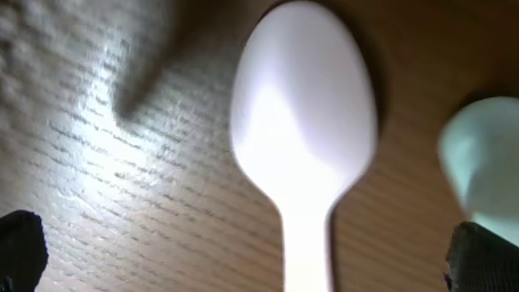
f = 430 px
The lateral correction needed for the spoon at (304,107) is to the right.
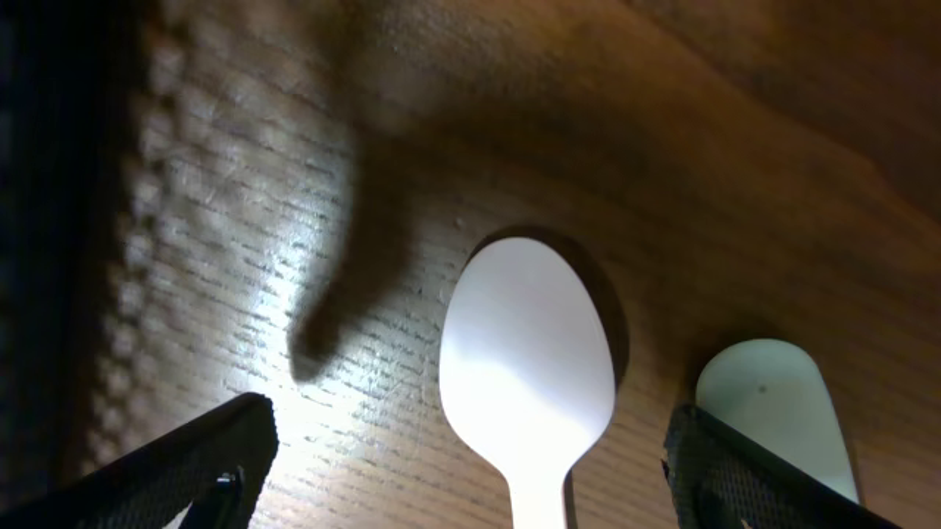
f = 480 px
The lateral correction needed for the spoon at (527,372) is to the right.
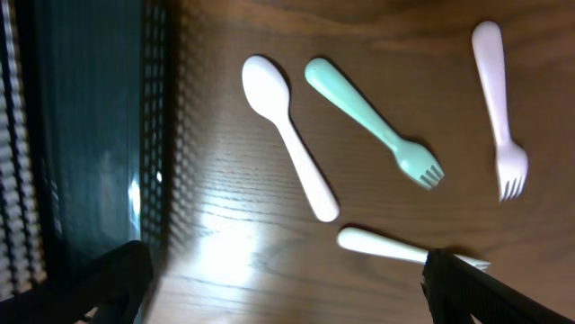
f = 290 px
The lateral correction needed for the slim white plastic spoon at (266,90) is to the left.
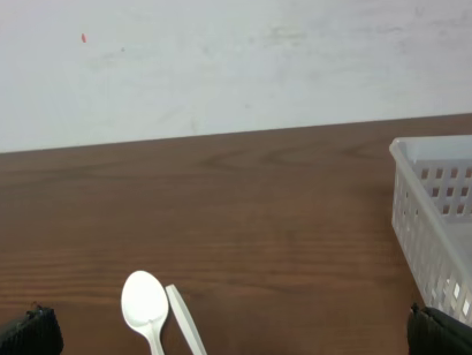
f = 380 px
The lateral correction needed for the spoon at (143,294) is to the left.
